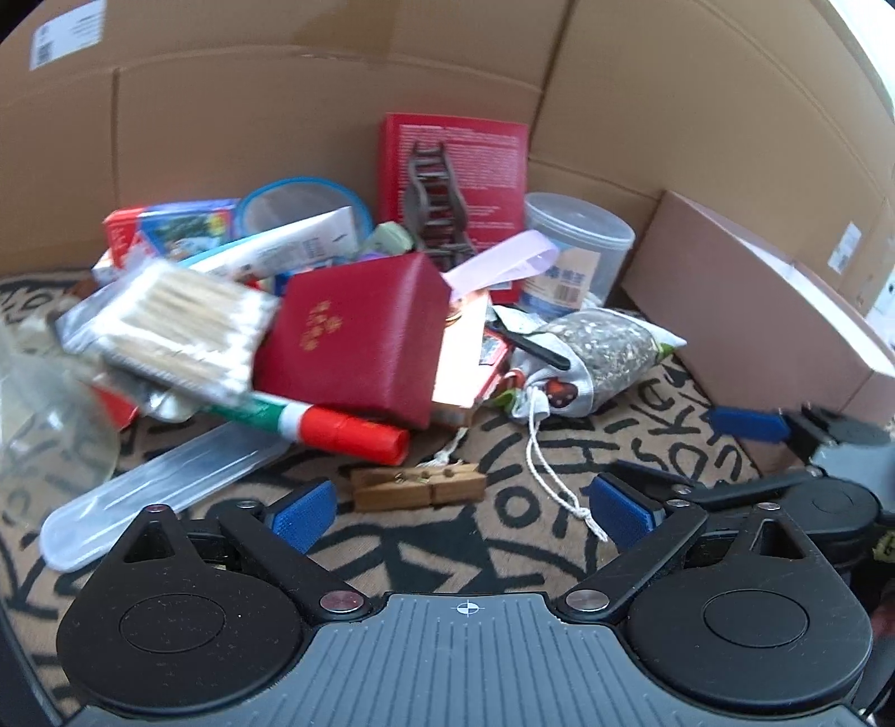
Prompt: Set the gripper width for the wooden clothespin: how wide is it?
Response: 0.7 inches

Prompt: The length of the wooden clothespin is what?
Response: 2.3 inches

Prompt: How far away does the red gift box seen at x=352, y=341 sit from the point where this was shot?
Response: 6.4 inches

